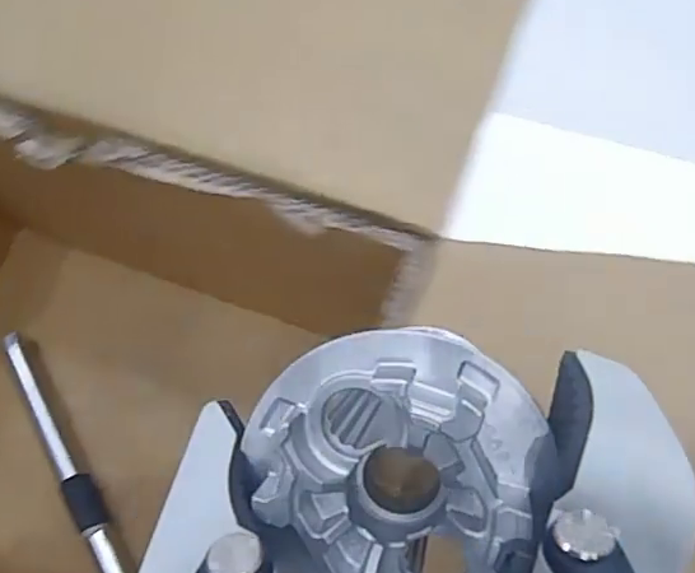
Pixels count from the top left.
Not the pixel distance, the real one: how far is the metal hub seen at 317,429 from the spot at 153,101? about 7.6in
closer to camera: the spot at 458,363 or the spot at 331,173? the spot at 458,363
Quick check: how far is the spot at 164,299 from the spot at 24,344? about 3.5in
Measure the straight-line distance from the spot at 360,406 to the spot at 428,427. about 0.5in
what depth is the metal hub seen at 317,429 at about 4.4in
